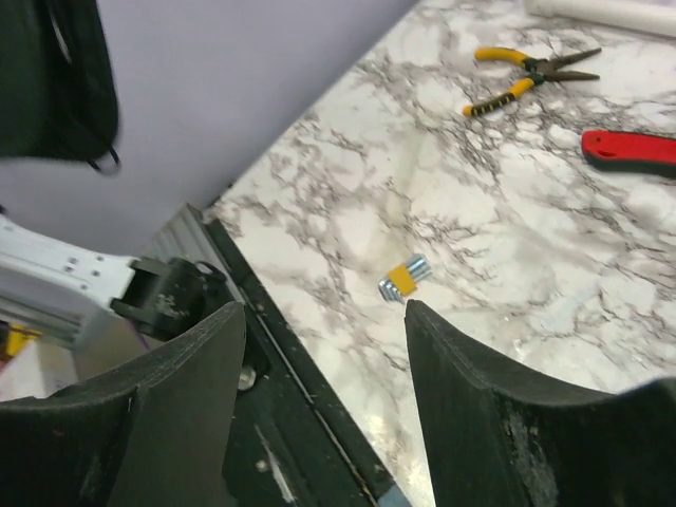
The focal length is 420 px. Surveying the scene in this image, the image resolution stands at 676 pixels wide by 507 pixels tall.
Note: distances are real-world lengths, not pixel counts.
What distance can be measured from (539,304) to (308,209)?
32.7 centimetres

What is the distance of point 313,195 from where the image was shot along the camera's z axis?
59.5cm

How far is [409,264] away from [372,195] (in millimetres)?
125

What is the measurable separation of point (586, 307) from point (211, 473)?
13.83 inches

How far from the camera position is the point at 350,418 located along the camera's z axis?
41.5 centimetres

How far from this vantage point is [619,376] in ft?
1.055

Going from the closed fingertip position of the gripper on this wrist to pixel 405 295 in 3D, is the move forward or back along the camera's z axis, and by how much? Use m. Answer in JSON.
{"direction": "forward", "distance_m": 0.296}

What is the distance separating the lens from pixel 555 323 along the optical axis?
36.2 centimetres

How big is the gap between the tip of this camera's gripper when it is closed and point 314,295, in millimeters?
362

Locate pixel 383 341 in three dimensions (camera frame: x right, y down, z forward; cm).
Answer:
(4.5, 9.0, 43.5)

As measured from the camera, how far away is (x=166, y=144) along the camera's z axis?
665 mm

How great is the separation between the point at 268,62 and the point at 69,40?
1.999ft

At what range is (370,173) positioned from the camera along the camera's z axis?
561 millimetres

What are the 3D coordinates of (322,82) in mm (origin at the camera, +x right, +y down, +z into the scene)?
(-33, -312, 746)

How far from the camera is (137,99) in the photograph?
0.609 metres

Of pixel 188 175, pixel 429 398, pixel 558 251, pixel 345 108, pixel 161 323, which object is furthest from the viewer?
pixel 188 175

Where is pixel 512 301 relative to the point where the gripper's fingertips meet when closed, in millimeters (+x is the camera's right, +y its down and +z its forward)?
(168, 23, 240)

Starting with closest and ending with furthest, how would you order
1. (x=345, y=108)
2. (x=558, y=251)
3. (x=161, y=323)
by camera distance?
(x=558, y=251) → (x=161, y=323) → (x=345, y=108)

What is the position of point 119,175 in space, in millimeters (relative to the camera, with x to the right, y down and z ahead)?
(-352, -127, 656)

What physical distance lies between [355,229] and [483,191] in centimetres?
15.9

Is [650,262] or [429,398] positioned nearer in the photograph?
[429,398]

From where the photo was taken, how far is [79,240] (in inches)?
26.70

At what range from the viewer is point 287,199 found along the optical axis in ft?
2.027

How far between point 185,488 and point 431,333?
67 mm

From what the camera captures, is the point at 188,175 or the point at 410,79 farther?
the point at 188,175

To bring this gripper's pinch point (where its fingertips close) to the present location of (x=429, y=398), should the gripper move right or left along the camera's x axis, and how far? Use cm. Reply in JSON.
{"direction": "right", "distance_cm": 2.8}

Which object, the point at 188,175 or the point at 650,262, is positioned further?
the point at 188,175
